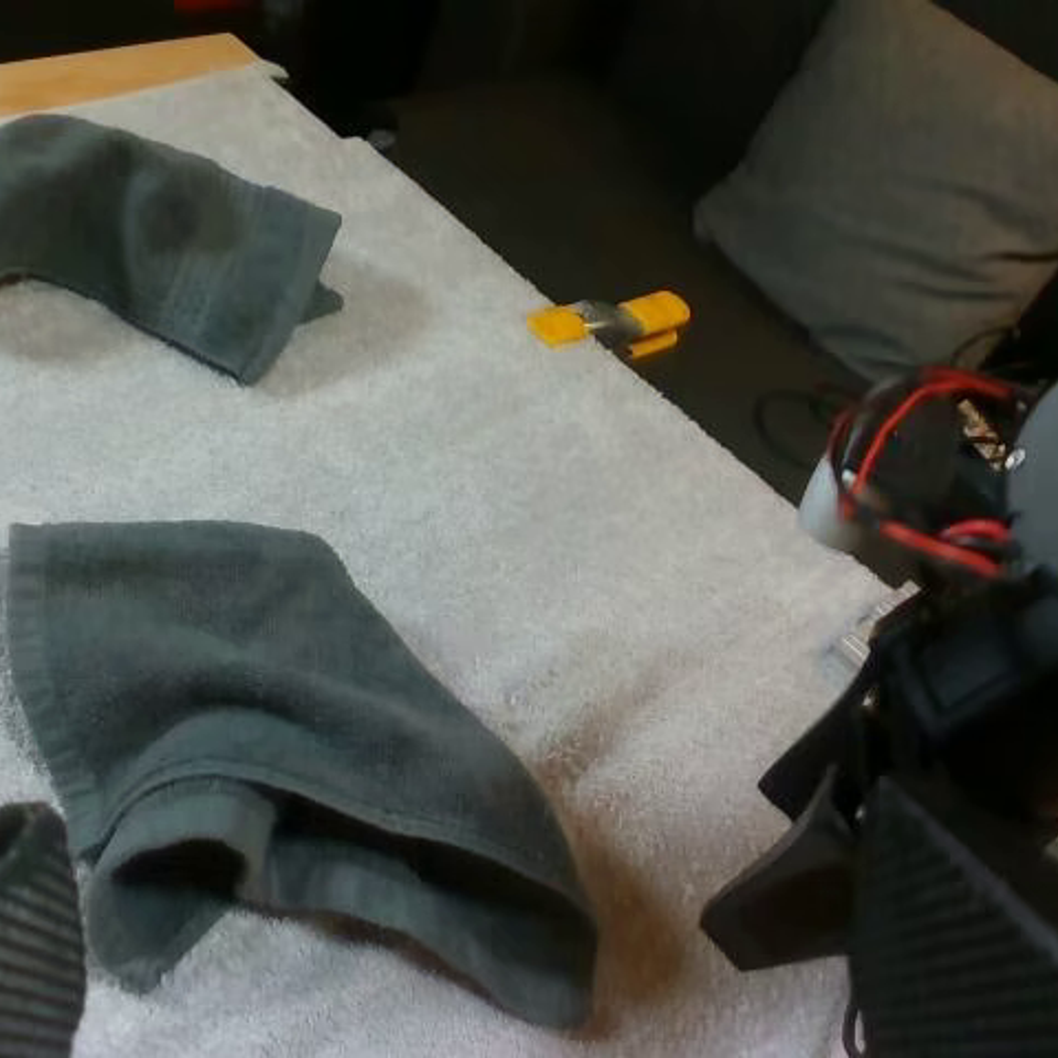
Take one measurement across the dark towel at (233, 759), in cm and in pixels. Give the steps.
True size ≈ 19.0 cm
Edges: (39, 742), (537, 788)
Size in the image = √((537 − 39)² + (788 − 742)²) = 500 px
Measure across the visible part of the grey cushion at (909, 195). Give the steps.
True size ≈ 31.4 cm
Edges: (777, 106), (1043, 285)
Size in the image = √((1043 − 777)² + (285 − 106)²) = 321 px
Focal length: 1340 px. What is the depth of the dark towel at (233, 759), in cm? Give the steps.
Depth = focal length × true size / size in the image = 1340 × 19.0 / 500 = 50.9 cm
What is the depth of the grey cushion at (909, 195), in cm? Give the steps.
Depth = focal length × true size / size in the image = 1340 × 31.4 / 321 = 131.1 cm
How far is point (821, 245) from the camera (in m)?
1.341
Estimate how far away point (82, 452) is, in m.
0.625
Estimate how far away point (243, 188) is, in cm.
73.4
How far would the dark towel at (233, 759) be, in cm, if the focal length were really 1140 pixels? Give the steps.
Depth = focal length × true size / size in the image = 1140 × 19.0 / 500 = 43.3 cm
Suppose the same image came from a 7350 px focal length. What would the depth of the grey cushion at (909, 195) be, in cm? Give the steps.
Depth = focal length × true size / size in the image = 7350 × 31.4 / 321 = 719.0 cm
